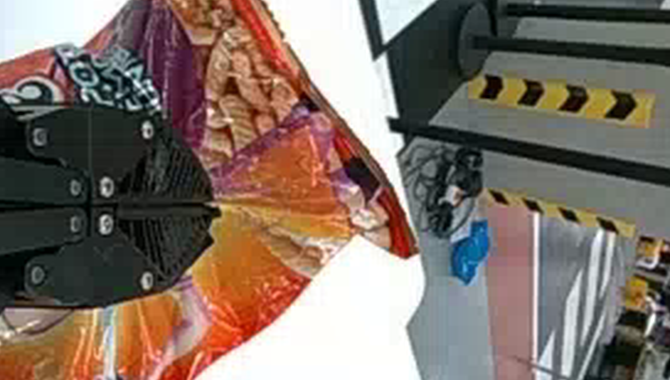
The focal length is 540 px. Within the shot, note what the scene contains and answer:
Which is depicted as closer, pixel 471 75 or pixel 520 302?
pixel 471 75

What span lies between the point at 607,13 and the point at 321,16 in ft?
7.458

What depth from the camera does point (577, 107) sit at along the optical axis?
215.4 cm

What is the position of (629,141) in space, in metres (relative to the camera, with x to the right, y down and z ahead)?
(1.242, -0.204, 2.156)

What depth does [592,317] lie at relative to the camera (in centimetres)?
752.1

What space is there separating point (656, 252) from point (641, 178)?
9.927 metres

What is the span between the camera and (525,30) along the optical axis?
2.855 m

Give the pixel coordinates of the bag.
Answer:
[262,233]

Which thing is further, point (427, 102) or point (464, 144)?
point (427, 102)

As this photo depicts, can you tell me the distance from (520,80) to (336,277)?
201.6 centimetres

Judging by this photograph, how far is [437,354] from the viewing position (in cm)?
296.0

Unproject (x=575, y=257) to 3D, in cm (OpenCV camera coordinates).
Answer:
(261.9, 73.9, 559.5)

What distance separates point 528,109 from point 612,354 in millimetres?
9572

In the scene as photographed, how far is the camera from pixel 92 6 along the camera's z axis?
31.8cm

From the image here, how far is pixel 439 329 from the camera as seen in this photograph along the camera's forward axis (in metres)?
2.894

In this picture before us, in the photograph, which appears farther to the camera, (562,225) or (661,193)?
(562,225)

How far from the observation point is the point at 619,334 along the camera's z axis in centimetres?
993.8

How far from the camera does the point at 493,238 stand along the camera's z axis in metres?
3.278
